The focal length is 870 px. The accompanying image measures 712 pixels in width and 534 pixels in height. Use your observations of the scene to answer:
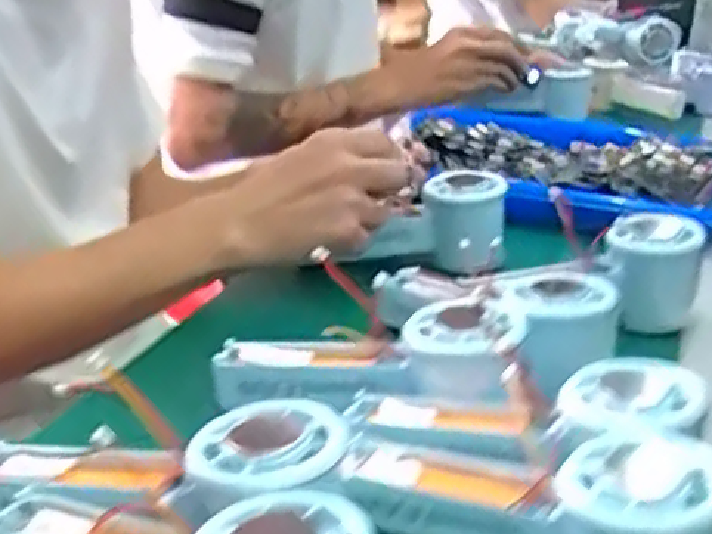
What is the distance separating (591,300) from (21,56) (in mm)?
415

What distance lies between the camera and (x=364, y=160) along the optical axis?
0.576 m

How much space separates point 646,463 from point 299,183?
1.046 feet

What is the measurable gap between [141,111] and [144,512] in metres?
0.547

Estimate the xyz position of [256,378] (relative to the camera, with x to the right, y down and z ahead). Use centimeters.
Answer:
(-4.8, 5.6, 43.2)

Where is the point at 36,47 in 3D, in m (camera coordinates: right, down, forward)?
(-0.216, -0.146, 0.635)

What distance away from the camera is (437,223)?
0.611m

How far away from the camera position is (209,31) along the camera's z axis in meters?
1.011

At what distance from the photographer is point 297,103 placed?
1028 millimetres

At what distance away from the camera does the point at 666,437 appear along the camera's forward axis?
0.313 metres

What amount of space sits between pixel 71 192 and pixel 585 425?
0.457m

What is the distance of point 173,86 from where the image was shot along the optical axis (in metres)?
1.015

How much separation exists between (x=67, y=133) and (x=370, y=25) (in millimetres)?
646

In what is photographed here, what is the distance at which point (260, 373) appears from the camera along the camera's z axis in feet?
1.415

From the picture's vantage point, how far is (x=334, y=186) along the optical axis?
54.6 centimetres

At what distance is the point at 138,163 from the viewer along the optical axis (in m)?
0.783

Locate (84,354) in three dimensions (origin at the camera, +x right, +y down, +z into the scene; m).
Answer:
(-0.155, 0.053, 0.514)
